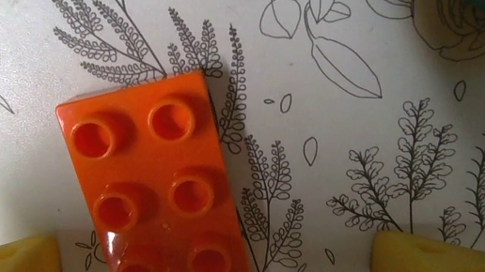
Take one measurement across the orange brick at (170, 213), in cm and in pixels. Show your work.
Actual size ≈ 3.1 cm
Endpoints: (96, 232), (232, 199)
Apparent size = sqrt((232 - 96)^2 + (232 - 199)^2) = 140 px
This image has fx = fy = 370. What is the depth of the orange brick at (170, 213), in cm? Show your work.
Distance = focal length * actual size / apparent size = 370 * 3.1 / 140 = 8.2 cm
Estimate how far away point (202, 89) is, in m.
0.076
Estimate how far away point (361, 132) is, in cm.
8.6
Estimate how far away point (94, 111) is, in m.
0.076
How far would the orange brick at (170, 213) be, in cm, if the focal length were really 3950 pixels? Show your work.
Distance = focal length * actual size / apparent size = 3950 * 3.1 / 140 = 87.5 cm
